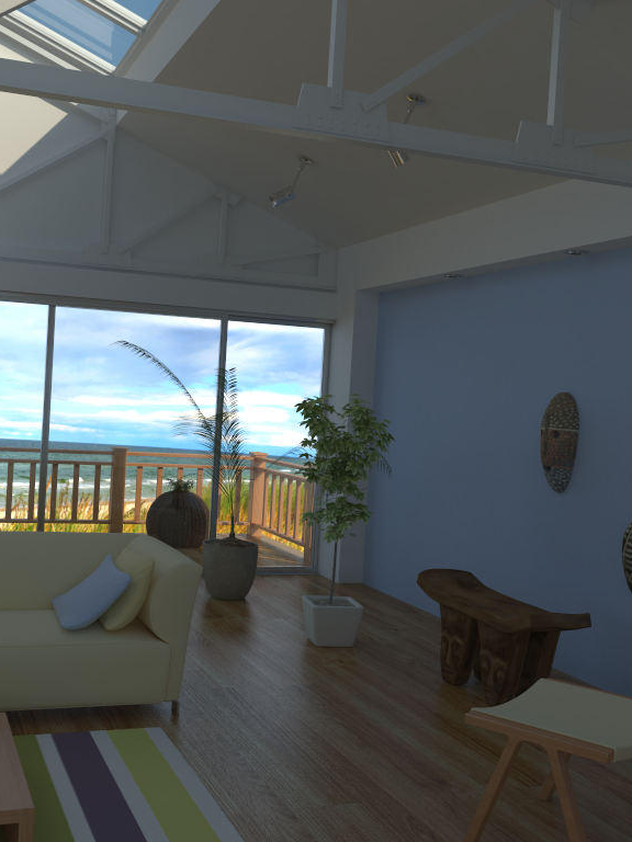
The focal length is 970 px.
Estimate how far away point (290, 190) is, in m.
6.078
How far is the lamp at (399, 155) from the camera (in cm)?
482.0
